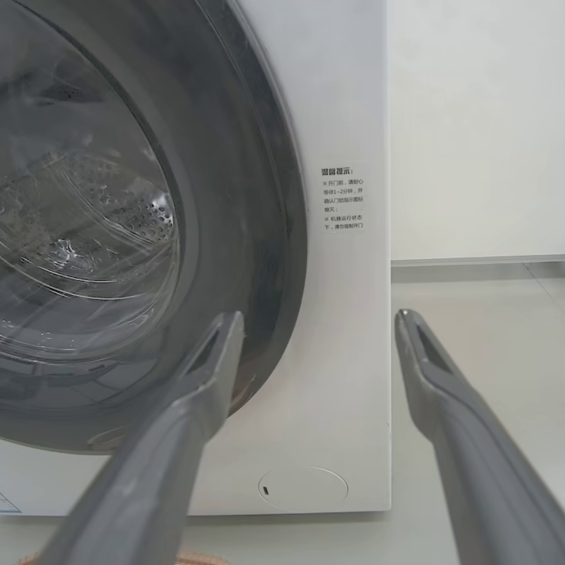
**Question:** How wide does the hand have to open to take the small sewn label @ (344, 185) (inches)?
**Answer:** Around 1.4 inches

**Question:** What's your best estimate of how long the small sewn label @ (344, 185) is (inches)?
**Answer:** Around 2.0 inches

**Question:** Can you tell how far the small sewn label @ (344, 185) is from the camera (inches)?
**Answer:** Around 11.0 inches

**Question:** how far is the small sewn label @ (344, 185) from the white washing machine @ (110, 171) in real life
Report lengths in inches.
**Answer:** Around 7.8 inches

